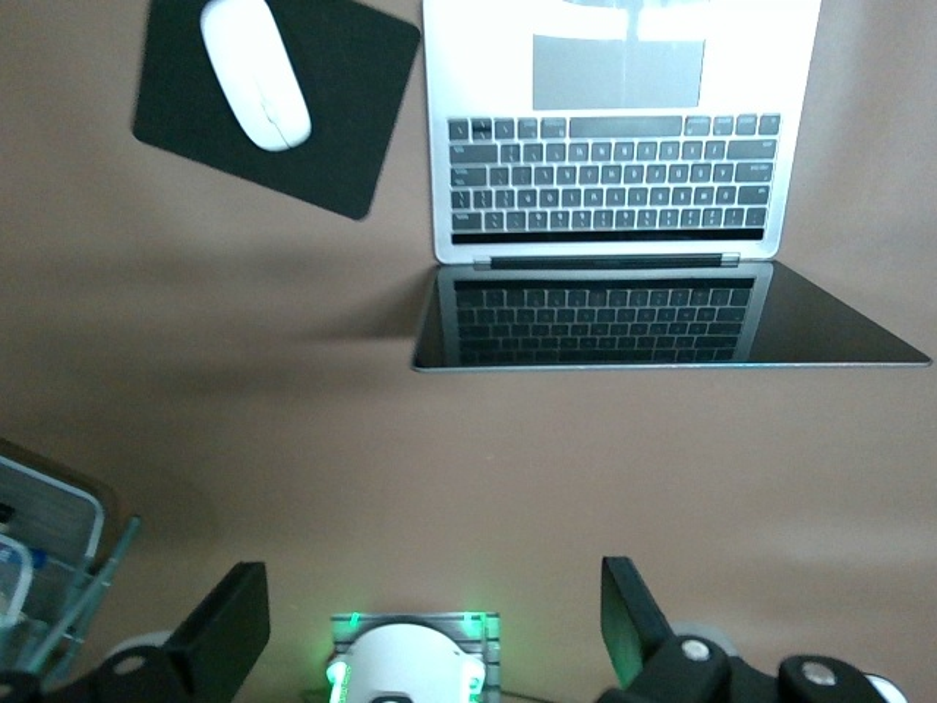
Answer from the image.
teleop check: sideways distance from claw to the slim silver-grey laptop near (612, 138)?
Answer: 0.125 m right
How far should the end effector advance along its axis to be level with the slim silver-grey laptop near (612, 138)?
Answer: ~0.321 m
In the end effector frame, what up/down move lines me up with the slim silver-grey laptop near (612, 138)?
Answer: 0.215 m up
